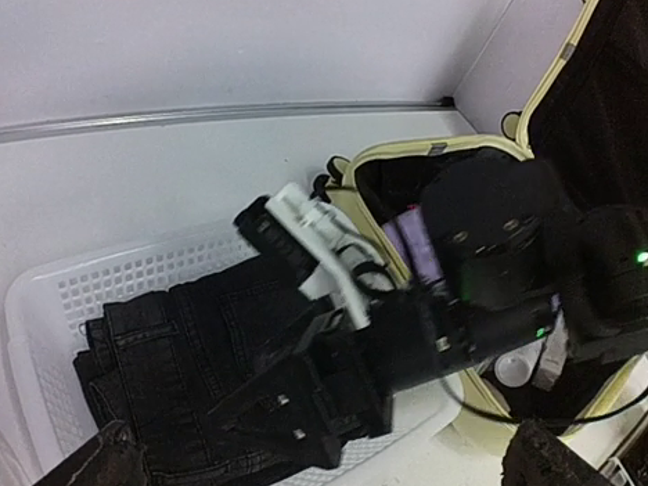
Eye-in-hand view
How far from the camera would you say the point at (x=573, y=247) is? Tell me briefly.
Answer:
Close to 22.2cm.
How far from the camera would you say the point at (x=348, y=200) is? Tell me briefly.
Answer:
Close to 52.5cm.
How far from the camera would you say the point at (x=262, y=82) is? Tell me briefly.
Answer:
Close to 73.3cm.
How far from the camera would you say the point at (x=33, y=122) is? Tell me briefly.
Answer:
Close to 57.1cm.
How far from the camera would you say the point at (x=164, y=215) is? Tell me briefly.
Answer:
Close to 55.4cm.
How far from the camera would you say the point at (x=560, y=273) is? Tell me briefly.
Answer:
Close to 21.6cm.
